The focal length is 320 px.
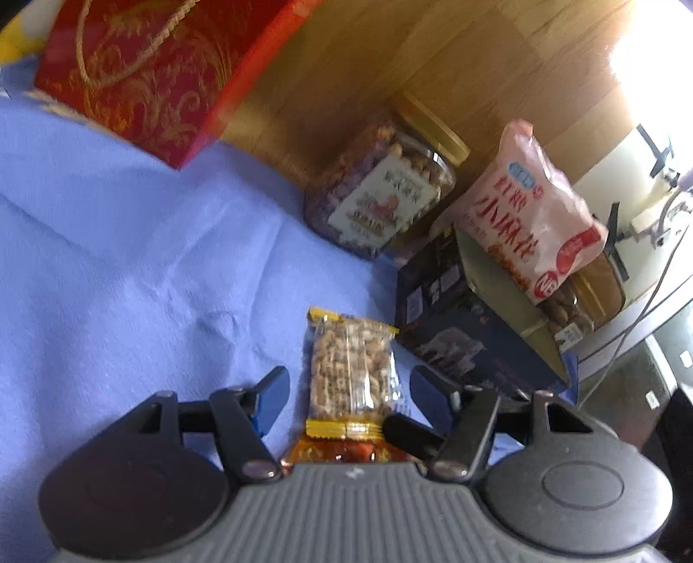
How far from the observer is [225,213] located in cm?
21.9

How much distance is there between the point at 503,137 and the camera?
0.295 m

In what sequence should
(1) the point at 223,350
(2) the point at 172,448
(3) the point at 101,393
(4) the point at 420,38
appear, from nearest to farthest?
(2) the point at 172,448, (3) the point at 101,393, (1) the point at 223,350, (4) the point at 420,38

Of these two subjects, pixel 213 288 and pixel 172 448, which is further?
pixel 213 288

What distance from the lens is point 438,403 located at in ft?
0.364

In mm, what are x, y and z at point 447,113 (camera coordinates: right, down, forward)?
(103, -203, 304)

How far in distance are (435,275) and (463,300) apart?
5.2 centimetres

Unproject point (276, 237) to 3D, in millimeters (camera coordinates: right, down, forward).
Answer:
(-61, -47, 247)

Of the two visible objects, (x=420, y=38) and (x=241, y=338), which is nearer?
(x=241, y=338)

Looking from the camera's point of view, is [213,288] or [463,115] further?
[463,115]

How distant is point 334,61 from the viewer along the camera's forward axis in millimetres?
265

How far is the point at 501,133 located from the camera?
314 mm

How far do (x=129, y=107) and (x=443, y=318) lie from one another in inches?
11.97

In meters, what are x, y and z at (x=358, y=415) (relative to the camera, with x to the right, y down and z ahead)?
(0.003, 0.064, 0.168)

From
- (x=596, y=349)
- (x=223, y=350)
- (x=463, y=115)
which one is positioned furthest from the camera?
(x=596, y=349)

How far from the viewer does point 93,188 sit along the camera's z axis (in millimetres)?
140

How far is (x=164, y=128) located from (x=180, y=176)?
0.136ft

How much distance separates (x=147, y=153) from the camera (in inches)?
7.70

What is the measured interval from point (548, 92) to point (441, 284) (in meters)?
0.274

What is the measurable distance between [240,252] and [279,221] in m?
0.067

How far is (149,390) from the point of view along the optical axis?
0.376ft

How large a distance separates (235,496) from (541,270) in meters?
0.406

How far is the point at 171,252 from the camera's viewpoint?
0.538 feet
